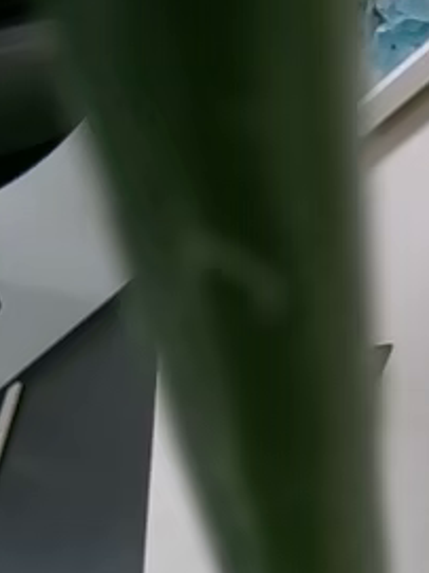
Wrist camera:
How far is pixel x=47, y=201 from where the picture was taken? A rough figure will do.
279 centimeters
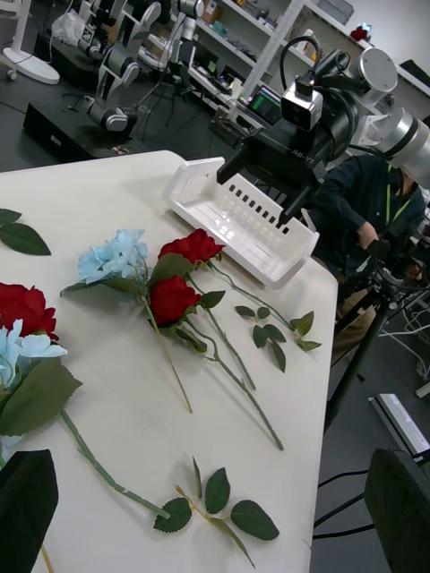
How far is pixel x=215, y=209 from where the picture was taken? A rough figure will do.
100 centimeters
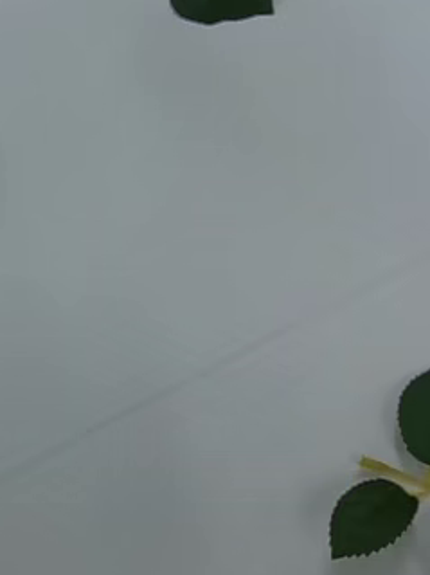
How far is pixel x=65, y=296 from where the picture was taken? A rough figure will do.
42 centimeters
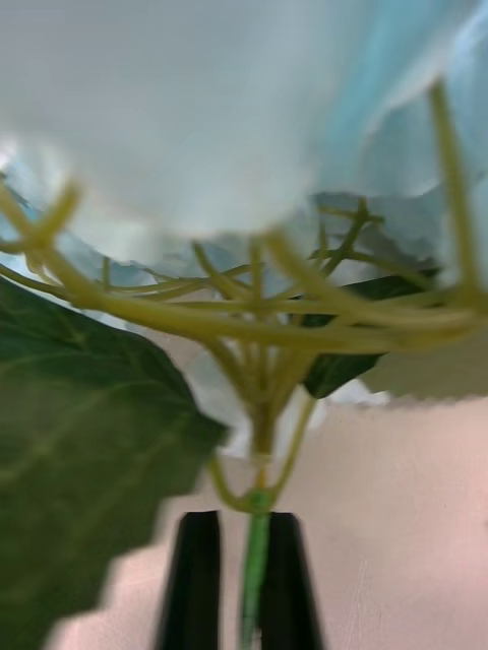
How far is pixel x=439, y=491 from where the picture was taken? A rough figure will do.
12 centimeters
